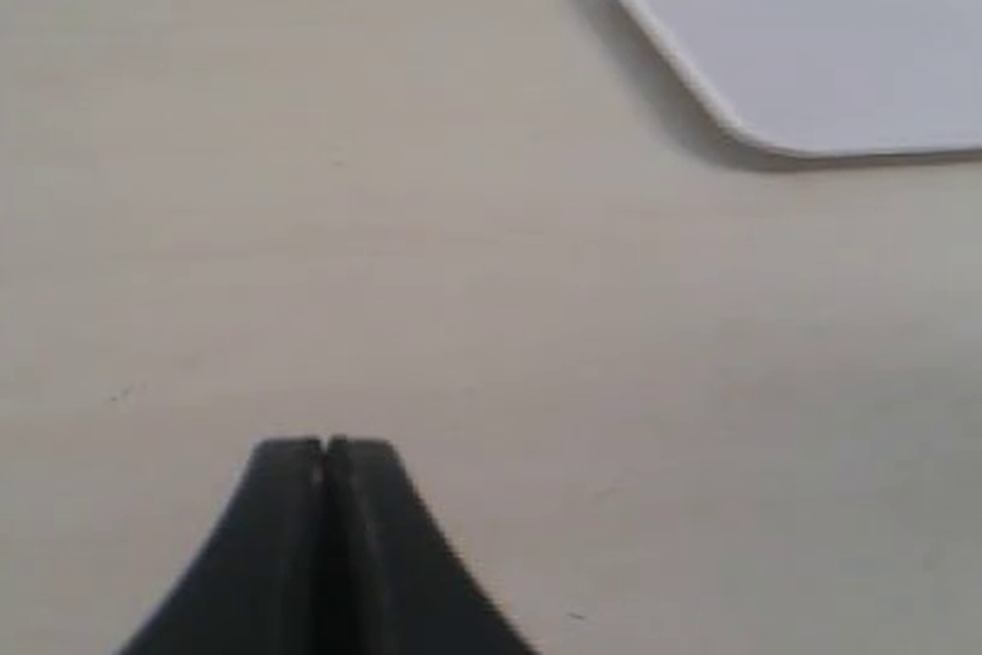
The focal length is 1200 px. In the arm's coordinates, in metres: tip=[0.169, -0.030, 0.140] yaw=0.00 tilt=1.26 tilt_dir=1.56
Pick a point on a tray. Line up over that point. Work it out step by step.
Tray: at (878, 45)
Where the gripper would land: below the image
Offset right in the image ≈ 0.221 m
Offset up in the image ≈ 0.341 m
Image right, in the arm's axes = (cos(yaw), sin(yaw)) = (cos(0.00), sin(0.00)) = (1.000, 0.000)
Image up, in the arm's axes = (-sin(yaw), cos(yaw)) = (0.000, 1.000)
Move = offset right * image right + offset up * image up = 0.221 * (1.000, 0.000) + 0.341 * (0.000, 1.000) = (0.221, 0.341) m
New position = tip + move = (0.169, -0.030) + (0.221, 0.341) = (0.390, 0.311) m
Distance to move = sqrt(0.221^2 + 0.341^2) = 0.406 m
Lined up before the move (within 0.02 m)? 0.406 >= 0.02, so no
